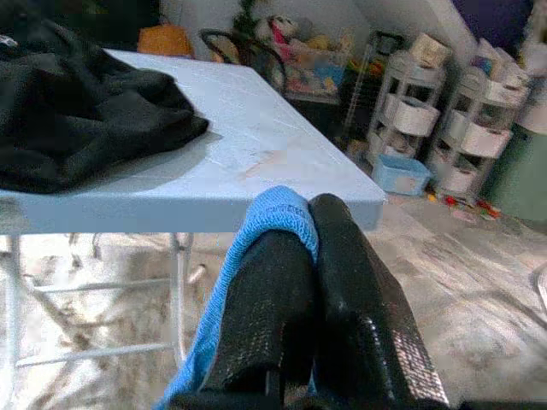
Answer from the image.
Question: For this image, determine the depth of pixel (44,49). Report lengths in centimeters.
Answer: 44.7 cm from the camera.

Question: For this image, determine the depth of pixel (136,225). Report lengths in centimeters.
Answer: 30.7 cm from the camera.

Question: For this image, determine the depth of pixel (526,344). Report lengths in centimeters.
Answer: 120.5 cm from the camera.

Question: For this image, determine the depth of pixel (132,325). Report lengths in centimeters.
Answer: 102.7 cm from the camera.

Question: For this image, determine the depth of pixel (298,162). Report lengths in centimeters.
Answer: 42.9 cm from the camera.

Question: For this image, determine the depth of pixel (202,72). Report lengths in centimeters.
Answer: 85.2 cm from the camera.

